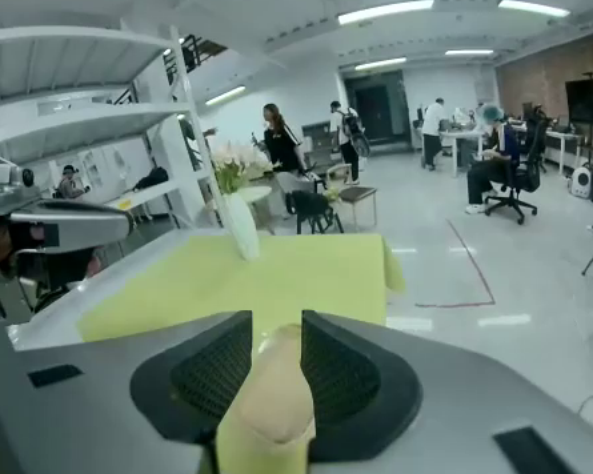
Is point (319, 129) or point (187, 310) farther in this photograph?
point (319, 129)

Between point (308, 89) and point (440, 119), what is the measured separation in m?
2.739

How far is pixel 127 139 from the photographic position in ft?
3.491

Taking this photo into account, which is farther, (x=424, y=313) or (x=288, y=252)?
(x=424, y=313)

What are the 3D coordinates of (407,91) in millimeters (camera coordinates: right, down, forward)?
(2951, -3642, 4098)

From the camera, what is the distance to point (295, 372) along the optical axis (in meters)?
0.288

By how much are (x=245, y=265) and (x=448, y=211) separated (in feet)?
8.215

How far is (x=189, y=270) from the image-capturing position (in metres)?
0.613

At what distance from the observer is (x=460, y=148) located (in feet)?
10.186

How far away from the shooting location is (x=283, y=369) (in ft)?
0.958

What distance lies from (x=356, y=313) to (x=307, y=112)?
15.130ft

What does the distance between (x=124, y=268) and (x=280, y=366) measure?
126.8 centimetres

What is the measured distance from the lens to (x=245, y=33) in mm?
2067

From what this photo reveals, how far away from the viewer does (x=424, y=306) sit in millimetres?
1179

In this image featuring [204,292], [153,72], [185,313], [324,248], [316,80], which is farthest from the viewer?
[316,80]

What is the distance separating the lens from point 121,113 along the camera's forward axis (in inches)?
23.84

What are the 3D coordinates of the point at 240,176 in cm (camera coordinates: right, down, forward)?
(-14.4, -15.6, 48.9)

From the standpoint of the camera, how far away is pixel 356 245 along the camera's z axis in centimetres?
57.5

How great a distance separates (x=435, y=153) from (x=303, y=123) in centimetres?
285.7

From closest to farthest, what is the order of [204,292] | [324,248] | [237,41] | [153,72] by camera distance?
1. [204,292]
2. [324,248]
3. [153,72]
4. [237,41]

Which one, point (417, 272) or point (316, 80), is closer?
point (417, 272)

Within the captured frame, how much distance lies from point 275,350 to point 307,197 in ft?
4.453

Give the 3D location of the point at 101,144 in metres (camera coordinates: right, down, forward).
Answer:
(-1.284, -0.586, 0.892)
